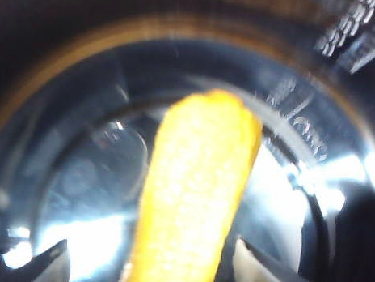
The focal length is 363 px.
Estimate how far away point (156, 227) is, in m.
0.123
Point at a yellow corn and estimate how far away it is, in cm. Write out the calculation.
Pixel: (200, 227)
Edge pixels: (136, 224), (222, 249)
Apparent size = sqrt((222 - 136)^2 + (249 - 224)^2) = 90 px
True size: about 3.1 cm
Distance from the camera = focal length * true size / apparent size = 363 * 3.1 / 90 = 12.5 cm
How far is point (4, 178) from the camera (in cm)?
16.6
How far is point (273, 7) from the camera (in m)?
0.142
